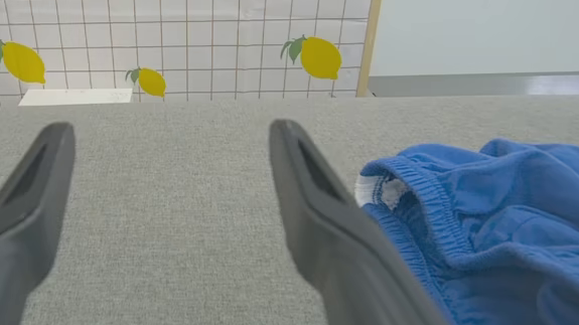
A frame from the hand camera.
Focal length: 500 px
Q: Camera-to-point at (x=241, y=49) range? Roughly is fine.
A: 95 centimeters
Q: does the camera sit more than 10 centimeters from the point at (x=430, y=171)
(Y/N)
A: Y
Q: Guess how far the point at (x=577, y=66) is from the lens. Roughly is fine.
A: 135 centimeters
